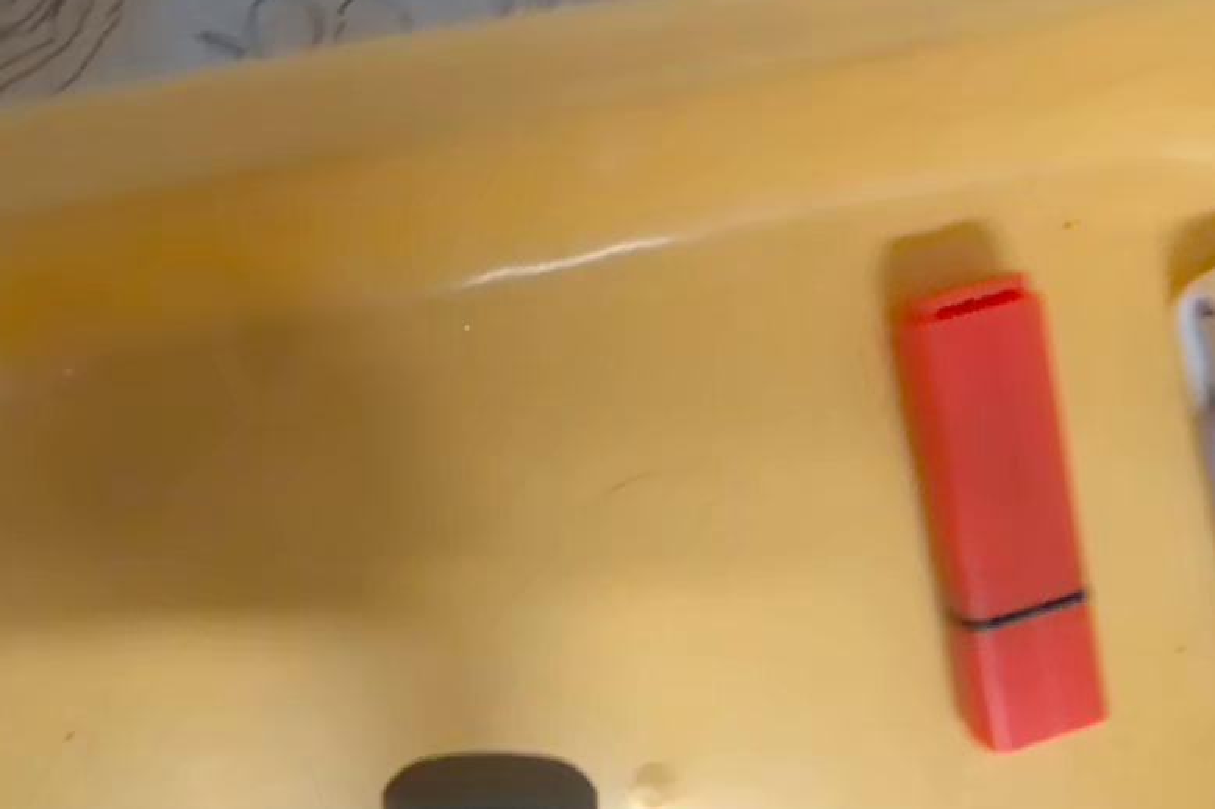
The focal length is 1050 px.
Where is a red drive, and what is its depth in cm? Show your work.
Pixel: (978, 386)
Opposite edges: (962, 288), (1035, 741)
Size in the image = √((1035 - 962)² + (741 - 288)²) = 459 px
Real size ≈ 5.4 cm
Distance = focal length × real size / size in the image = 1050 × 5.4 / 459 = 12.4 cm
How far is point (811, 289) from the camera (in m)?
0.126
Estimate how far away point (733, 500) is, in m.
0.127
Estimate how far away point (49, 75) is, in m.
0.117
